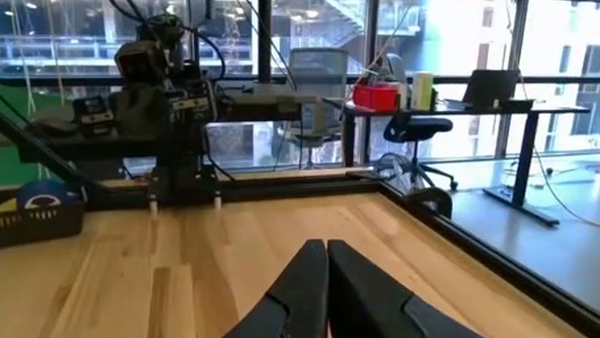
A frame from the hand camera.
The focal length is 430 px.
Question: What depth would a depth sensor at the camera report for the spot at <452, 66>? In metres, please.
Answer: 3.95m

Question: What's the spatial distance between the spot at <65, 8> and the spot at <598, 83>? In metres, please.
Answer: 4.96m

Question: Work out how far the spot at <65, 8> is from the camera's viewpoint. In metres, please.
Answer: 3.07m

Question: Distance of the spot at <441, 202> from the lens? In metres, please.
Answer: 0.72m

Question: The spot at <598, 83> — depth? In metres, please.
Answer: 4.43m

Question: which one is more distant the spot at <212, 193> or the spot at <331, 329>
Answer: The spot at <212, 193>

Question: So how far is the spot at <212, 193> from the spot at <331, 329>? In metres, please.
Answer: 0.66m

